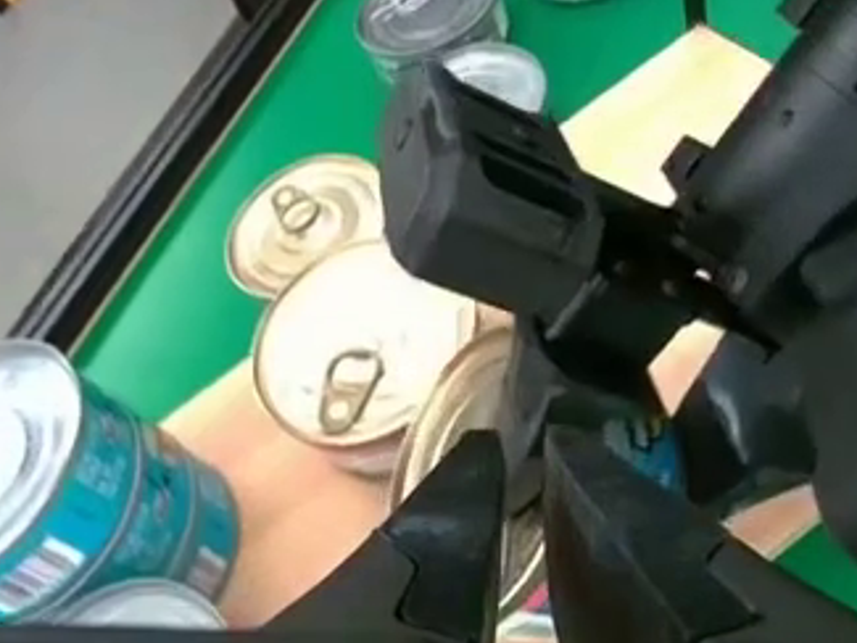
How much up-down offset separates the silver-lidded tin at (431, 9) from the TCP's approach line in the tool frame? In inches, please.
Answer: Up by 2.4 in
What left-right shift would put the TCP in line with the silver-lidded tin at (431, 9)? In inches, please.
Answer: Left by 0.4 in
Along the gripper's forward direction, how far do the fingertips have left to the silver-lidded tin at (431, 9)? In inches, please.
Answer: About 17.2 in
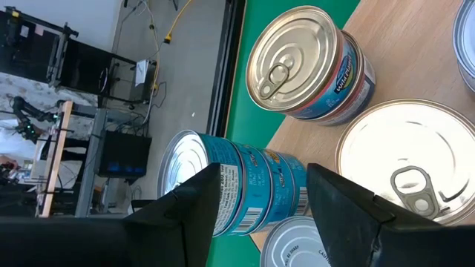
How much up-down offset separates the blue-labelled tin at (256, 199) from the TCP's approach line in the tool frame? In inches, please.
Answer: Down by 2.2 in
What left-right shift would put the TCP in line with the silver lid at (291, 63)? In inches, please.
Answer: Right by 1.1 in
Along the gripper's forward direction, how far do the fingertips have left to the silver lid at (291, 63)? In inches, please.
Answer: About 3.7 in
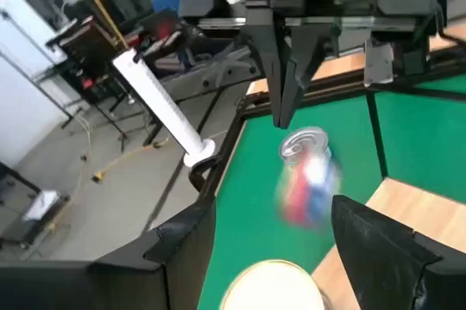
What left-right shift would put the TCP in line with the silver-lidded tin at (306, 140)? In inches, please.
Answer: Right by 3.2 in
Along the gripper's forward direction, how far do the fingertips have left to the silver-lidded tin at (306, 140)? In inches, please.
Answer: About 14.0 in
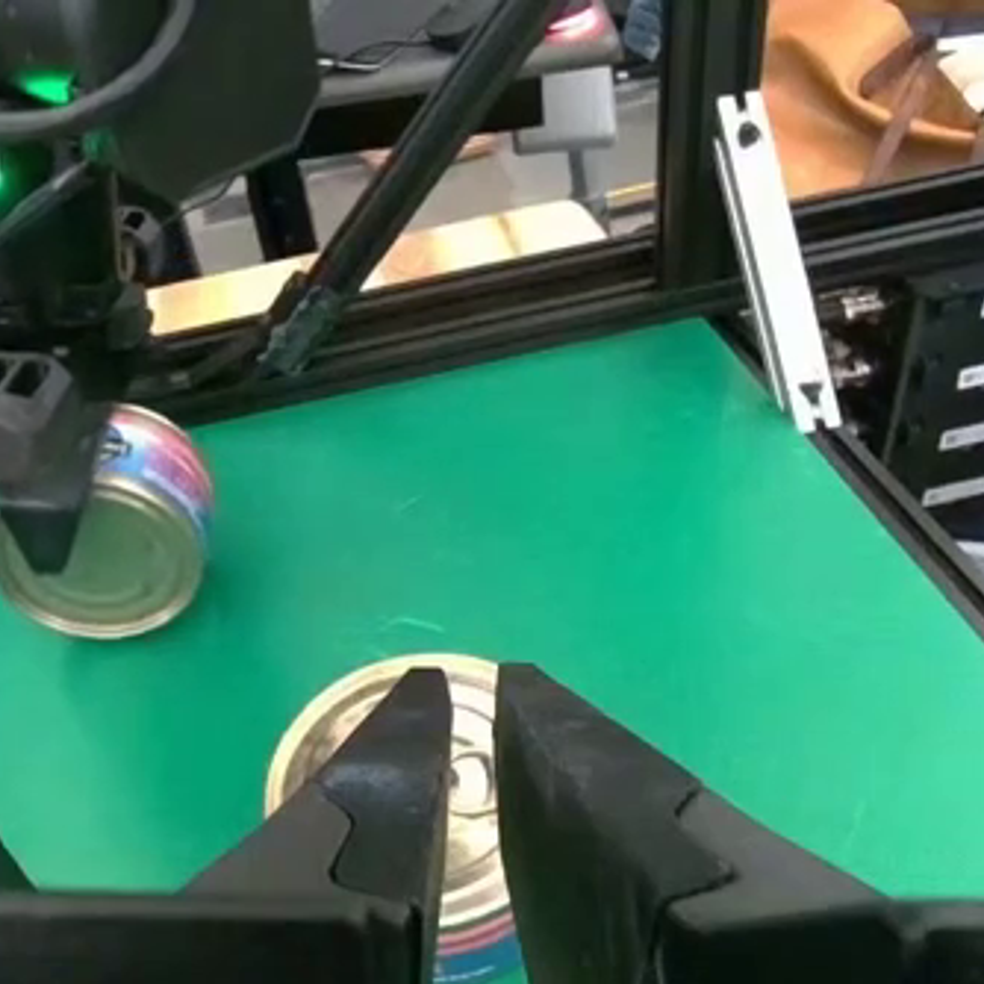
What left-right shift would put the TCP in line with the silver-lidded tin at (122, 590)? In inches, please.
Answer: Left by 4.3 in
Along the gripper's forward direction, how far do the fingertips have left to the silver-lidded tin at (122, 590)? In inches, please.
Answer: About 8.9 in
